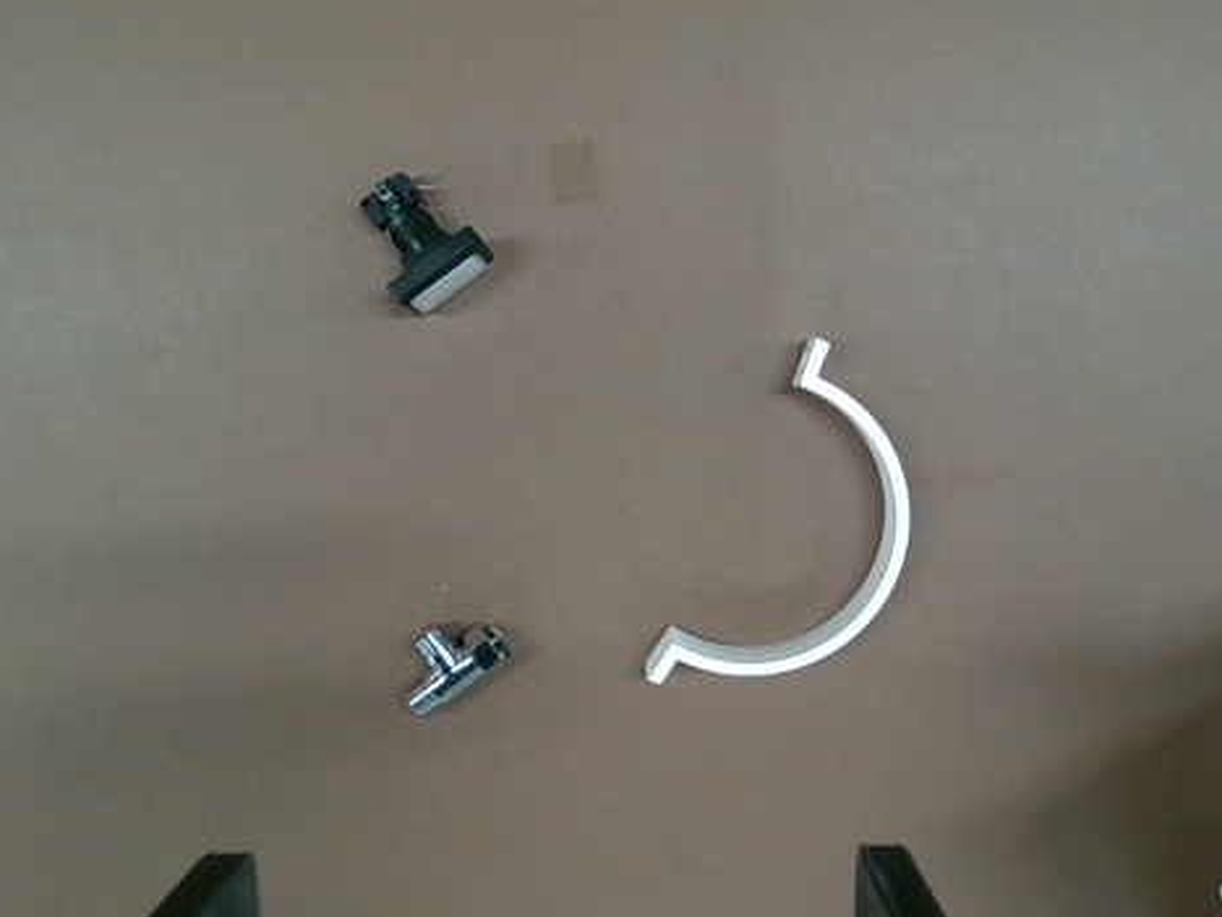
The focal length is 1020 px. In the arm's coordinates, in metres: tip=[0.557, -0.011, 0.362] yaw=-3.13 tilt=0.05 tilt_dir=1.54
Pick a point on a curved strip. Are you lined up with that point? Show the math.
Curved strip: pixel (899, 526)
Spot straight below the gripper: (609, 510)
Offset right in the picture ≈ 0.148 m
Offset up in the picture ≈ -0.008 m
Picture right, in the arm's axes = (cos(yaw), sin(yaw)) = (cos(-3.13), sin(-3.13)) = (-1.000, -0.012)
Picture up, in the arm's axes = (-sin(yaw), cos(yaw)) = (0.012, -1.000)
Move = offset right × picture right + offset up × picture up = 0.148 × (-1.000, -0.012) + (-0.008) × (0.012, -1.000) = (-0.148, 0.006) m
Target = tip + move = (0.557, -0.011) + (-0.148, 0.006) = (0.409, -0.005) m
Distance to move = √((-0.148)² + 0.006²) = 0.148 m
Lined up (within 0.02 m)? 0.148 ≥ 0.02, so no
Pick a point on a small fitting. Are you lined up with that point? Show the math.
Small fitting: pixel (455, 664)
Spot straight below the gripper: (609, 510)
Offset right in the picture ≈ -0.081 m
Offset up in the picture ≈ -0.076 m
Picture right, in the arm's axes = (cos(yaw), sin(yaw)) = (cos(-3.13), sin(-3.13)) = (-1.000, -0.012)
Picture up, in the arm's axes = (-sin(yaw), cos(yaw)) = (0.012, -1.000)
Move = offset right × picture right + offset up × picture up = -0.081 × (-1.000, -0.012) + (-0.076) × (0.012, -1.000) = (0.080, 0.077) m
Target = tip + move = (0.557, -0.011) + (0.080, 0.077) = (0.637, 0.066) m
Distance to move = √(0.080² + 0.077²) = 0.111 m
Lined up (within 0.02 m)? 0.111 ≥ 0.02, so no
